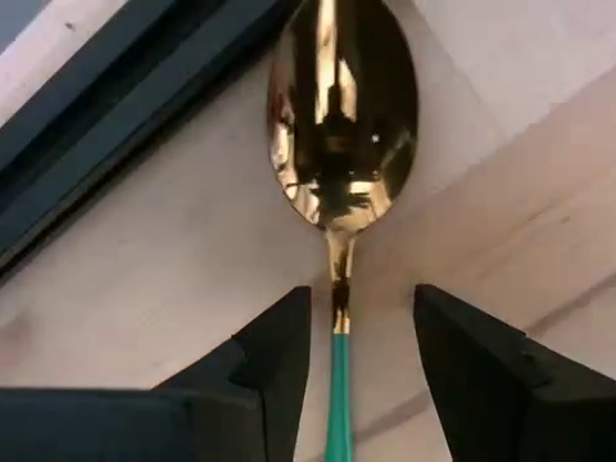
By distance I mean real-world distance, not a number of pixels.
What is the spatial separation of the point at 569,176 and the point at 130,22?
10.2cm

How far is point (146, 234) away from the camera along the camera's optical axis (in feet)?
0.36

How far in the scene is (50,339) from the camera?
12.1 cm

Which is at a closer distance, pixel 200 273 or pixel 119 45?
pixel 119 45

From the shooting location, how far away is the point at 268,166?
103mm

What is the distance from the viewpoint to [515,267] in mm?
101

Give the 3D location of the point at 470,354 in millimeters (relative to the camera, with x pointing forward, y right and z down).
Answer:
(73, 29, 22)

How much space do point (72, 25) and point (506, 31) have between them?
0.10m

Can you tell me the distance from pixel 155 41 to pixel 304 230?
2.08 inches

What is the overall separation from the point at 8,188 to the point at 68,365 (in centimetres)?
5.4

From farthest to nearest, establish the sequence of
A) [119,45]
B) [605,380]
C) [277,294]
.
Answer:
[277,294] > [119,45] > [605,380]

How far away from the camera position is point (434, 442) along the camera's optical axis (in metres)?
0.11

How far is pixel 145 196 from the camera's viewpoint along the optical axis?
0.11 m

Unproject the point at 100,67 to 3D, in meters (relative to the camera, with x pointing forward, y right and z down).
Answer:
(0.088, -0.043, -0.034)

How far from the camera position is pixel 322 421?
117mm

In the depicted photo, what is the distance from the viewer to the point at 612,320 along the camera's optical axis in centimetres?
10.1
